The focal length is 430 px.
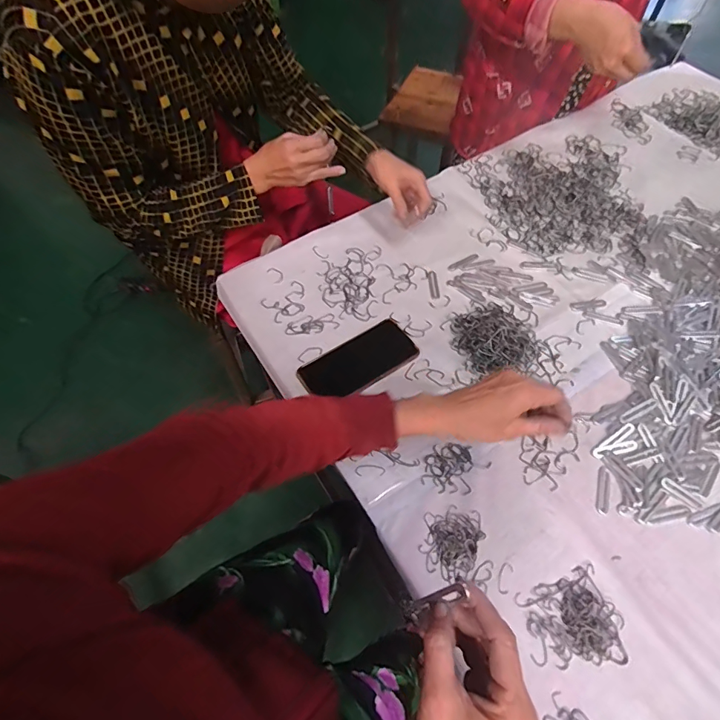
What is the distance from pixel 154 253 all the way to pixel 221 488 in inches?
23.07

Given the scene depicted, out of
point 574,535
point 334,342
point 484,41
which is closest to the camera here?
point 574,535

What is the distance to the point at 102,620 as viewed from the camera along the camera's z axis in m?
0.21

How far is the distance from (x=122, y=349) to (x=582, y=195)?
6.107ft

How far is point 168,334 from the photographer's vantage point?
1.97 metres

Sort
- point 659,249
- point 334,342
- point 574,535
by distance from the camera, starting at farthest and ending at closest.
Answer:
point 659,249, point 334,342, point 574,535

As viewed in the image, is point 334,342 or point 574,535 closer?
point 574,535

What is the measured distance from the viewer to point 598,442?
56.5 cm

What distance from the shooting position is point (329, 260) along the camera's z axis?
0.73 m

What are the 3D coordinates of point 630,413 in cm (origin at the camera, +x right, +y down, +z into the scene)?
(36.7, 7.2, 58.2)

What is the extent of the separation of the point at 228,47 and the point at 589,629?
889mm

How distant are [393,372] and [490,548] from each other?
254 mm

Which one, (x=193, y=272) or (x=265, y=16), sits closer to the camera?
(x=265, y=16)

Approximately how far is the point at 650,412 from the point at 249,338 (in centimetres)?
57.9

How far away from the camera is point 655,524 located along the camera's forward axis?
1.680ft

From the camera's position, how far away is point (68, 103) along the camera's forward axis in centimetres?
49.2

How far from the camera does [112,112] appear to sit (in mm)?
519

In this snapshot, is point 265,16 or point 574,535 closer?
point 574,535

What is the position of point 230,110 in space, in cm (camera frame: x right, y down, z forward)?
(-20.9, -40.2, 69.2)

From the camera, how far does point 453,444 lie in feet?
1.86

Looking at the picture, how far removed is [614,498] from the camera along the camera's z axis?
53.2cm

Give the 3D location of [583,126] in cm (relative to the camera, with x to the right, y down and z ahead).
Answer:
(48.0, -50.3, 92.5)

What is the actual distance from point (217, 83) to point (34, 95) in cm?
25.1
